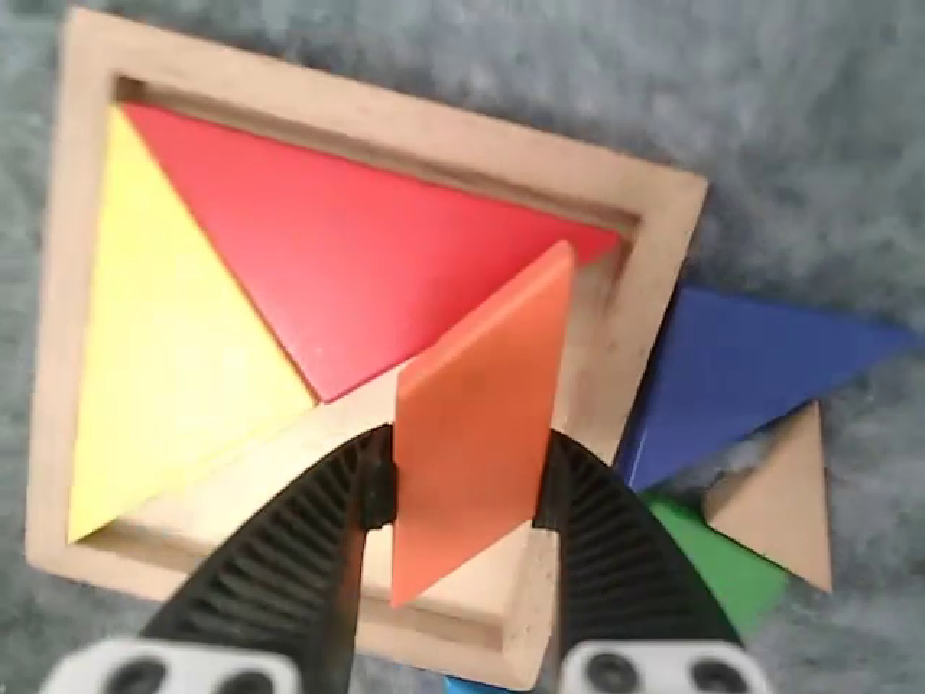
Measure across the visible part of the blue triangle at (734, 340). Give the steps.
True size ~ 3.1 cm
Opposite edges: (707, 289), (777, 418)
Size in the image = sqrt((777 - 707)**2 + (418 - 289)**2) = 147 px
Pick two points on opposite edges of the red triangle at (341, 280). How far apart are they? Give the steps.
True size ~ 4.7 cm
Opposite edges: (312, 391), (372, 168)
Size in the image = sqrt((372 - 312)**2 + (391 - 168)**2) = 231 px
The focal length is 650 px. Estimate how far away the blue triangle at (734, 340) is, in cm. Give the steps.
Depth = focal length * true size / size in the image = 650 * 3.1 / 147 = 13.7 cm
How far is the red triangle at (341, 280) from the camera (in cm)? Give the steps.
Depth = focal length * true size / size in the image = 650 * 4.7 / 231 = 13.2 cm
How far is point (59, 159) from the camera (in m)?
0.125
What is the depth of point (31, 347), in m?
0.146
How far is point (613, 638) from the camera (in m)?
0.080
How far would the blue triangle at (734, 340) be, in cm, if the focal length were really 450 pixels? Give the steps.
Depth = focal length * true size / size in the image = 450 * 3.1 / 147 = 9.5 cm
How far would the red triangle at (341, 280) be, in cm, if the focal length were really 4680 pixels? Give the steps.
Depth = focal length * true size / size in the image = 4680 * 4.7 / 231 = 95.2 cm
